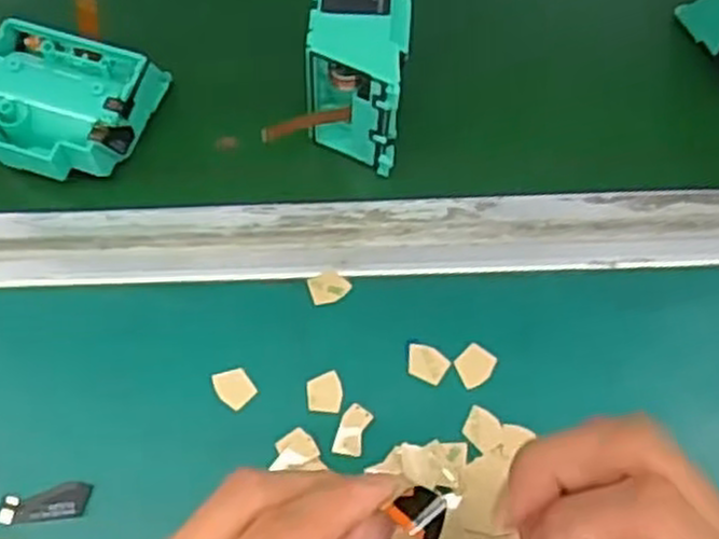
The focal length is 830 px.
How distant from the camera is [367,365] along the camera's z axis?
0.355 m

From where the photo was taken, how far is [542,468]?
9.07 inches

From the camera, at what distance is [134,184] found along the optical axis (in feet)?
1.307

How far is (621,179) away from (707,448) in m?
0.162

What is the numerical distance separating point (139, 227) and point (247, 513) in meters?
0.187

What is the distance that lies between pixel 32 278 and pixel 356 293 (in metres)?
0.146

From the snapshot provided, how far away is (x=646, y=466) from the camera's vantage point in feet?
0.720

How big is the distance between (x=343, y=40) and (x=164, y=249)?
0.123 metres

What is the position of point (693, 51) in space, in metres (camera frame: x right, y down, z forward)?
(0.168, -0.111, 0.433)

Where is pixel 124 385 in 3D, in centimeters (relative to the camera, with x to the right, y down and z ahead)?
(-10.0, 4.9, 34.8)

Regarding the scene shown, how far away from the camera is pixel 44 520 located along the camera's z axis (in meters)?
0.325

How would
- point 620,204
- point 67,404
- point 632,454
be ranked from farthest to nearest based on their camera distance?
point 620,204 → point 67,404 → point 632,454

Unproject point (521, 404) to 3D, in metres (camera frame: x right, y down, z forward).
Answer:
(0.067, 0.056, 0.353)

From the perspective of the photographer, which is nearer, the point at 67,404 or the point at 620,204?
the point at 67,404

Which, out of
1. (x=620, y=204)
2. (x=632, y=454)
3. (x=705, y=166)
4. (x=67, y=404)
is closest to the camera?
(x=632, y=454)

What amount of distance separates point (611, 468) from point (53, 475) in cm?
22.1

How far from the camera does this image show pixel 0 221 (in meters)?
0.379

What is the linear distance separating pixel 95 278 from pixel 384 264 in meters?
0.129

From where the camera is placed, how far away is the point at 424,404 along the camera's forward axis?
35.0 centimetres

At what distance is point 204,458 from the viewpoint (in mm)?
340

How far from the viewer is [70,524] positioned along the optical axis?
0.326m

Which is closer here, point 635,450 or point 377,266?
point 635,450

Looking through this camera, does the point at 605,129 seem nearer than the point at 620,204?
No
